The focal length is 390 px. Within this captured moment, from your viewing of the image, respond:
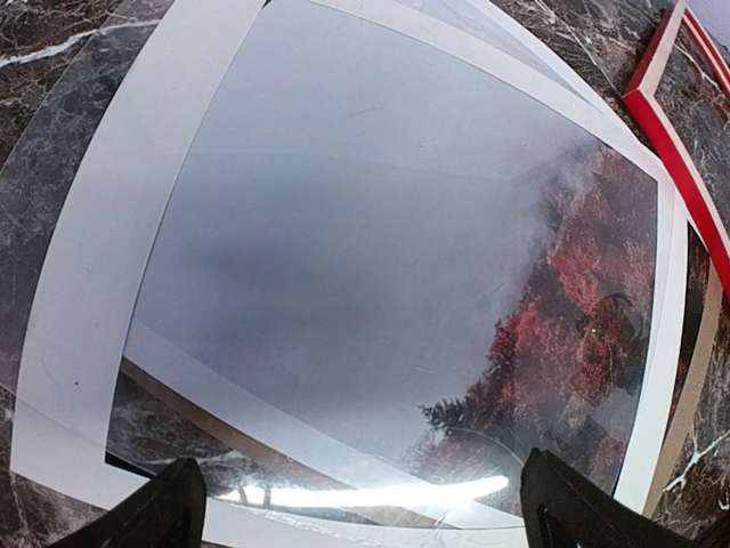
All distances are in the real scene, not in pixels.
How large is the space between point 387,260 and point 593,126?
7.49 inches

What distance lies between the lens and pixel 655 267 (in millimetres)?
231

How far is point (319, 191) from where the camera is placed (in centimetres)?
17.3

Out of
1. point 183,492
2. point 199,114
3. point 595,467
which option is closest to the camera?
point 183,492

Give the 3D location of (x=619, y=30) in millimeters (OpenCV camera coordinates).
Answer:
(259, -239, 269)

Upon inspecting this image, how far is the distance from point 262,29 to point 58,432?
0.223m

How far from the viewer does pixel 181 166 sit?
0.159 metres

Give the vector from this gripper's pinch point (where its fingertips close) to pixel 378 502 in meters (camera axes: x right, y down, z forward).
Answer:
(0.008, 0.053, 0.070)

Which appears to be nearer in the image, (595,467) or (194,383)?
(194,383)

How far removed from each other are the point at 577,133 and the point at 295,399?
9.33 inches

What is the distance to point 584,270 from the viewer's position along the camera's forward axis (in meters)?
0.207

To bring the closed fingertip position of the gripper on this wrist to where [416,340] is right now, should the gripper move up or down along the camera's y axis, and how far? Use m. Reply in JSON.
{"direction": "up", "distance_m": 0.024}

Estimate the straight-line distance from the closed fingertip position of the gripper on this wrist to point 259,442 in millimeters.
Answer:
78

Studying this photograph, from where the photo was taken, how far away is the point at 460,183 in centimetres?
19.1

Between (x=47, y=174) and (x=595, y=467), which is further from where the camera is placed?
(x=595, y=467)

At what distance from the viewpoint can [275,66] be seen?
0.175m

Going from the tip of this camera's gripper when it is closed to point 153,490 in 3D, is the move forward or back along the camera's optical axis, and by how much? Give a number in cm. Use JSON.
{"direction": "back", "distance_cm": 2.2}

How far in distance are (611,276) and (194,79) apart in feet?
0.876

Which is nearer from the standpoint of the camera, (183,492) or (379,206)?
(183,492)

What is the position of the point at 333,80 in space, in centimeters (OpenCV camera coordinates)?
(-1.1, -9.9, 18.2)

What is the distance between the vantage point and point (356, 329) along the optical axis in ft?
0.558

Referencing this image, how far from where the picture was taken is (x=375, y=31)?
0.629 feet

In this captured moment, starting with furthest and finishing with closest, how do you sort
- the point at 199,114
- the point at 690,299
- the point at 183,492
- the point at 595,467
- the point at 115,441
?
the point at 690,299 → the point at 595,467 → the point at 199,114 → the point at 115,441 → the point at 183,492

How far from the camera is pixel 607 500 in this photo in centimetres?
6.0

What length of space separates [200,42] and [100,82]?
0.056 m

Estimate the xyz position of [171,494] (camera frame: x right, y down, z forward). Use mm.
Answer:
(-43, 51, 74)

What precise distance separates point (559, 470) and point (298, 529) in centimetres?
12.9
